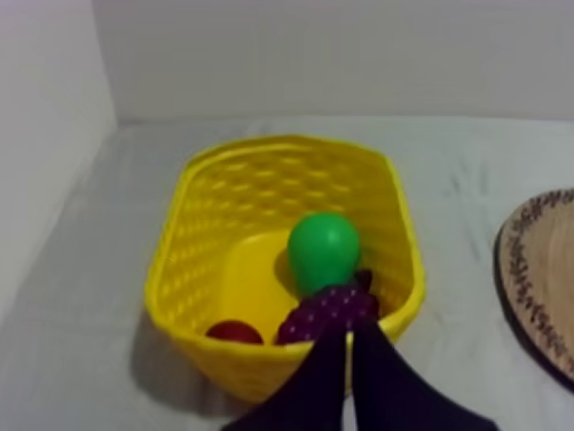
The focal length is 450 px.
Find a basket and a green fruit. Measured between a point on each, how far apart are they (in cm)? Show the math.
Basket: at (257, 181), depth ≈ 43.4 cm
Green fruit: at (324, 241), depth ≈ 37.9 cm
Offset in the image plane ≈ 8.9 cm
Depth offset = 43.4 - 37.9 = 5.5 cm
Total distance = √(offset in the image plane² + depth offset²) = √(8.9² + 5.5²) = 10.5 cm
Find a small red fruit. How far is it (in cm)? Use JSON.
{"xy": [230, 329], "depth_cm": 32.9}
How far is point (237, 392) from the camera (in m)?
0.301
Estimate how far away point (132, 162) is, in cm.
61.0
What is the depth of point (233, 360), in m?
0.252
